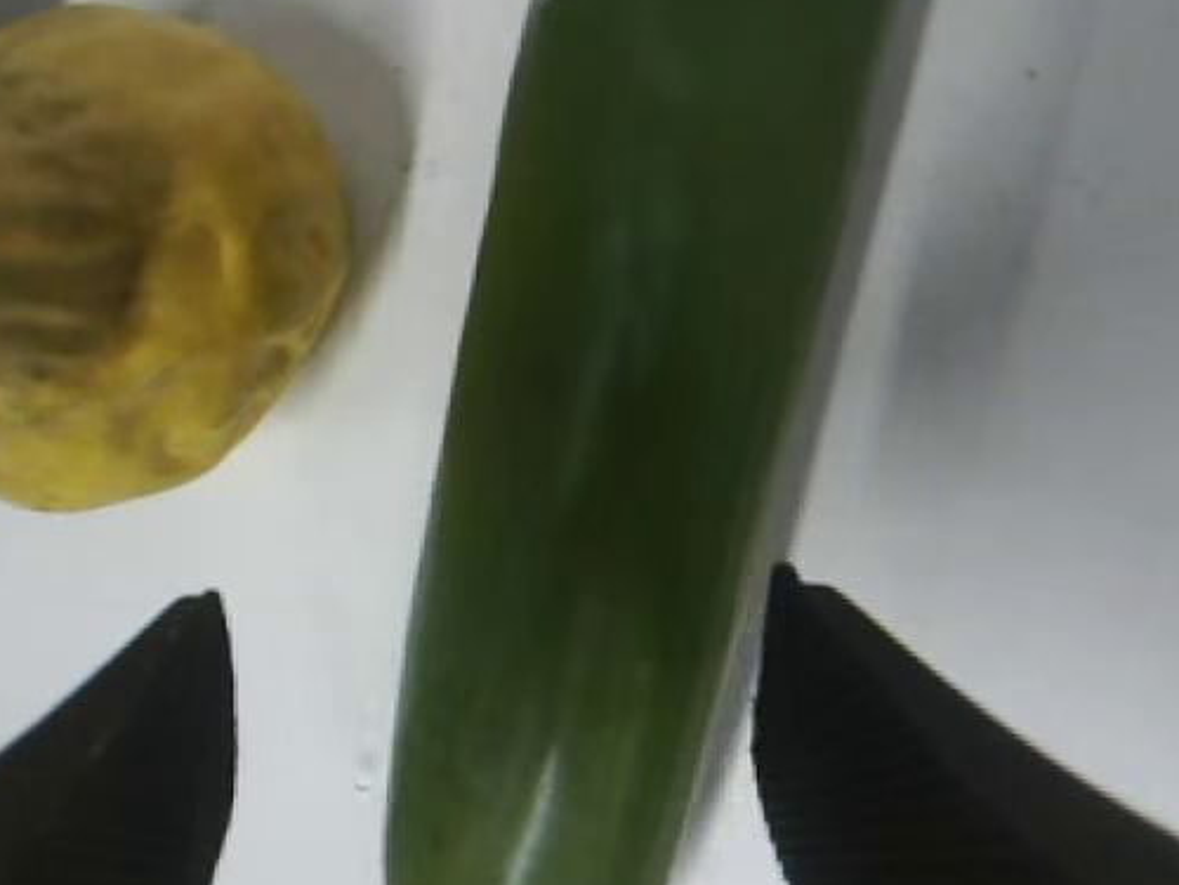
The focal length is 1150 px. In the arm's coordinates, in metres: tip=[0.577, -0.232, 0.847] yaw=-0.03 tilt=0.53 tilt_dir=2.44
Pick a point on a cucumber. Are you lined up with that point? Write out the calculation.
Cucumber: pixel (656, 440)
Where the gripper would land: (549, 623)
Offset right in the image ≈ 0.011 m
Offset up in the image ≈ 0.021 m
Image right, in the arm's axes = (cos(yaw), sin(yaw)) = (cos(-0.03), sin(-0.03)) = (1.000, -0.030)
Image up, in the arm's axes = (-sin(yaw), cos(yaw)) = (0.030, 1.000)
Move = offset right * image right + offset up * image up = 0.011 * (1.000, -0.030) + 0.021 * (0.030, 1.000) = (0.012, 0.021) m
Target = tip + move = (0.577, -0.232) + (0.012, 0.021) = (0.589, -0.211) m
Length of the move = sqrt(0.012^2 + 0.021^2) = 0.024 m
Lined up (within 0.02 m)? 0.024 >= 0.02, so no
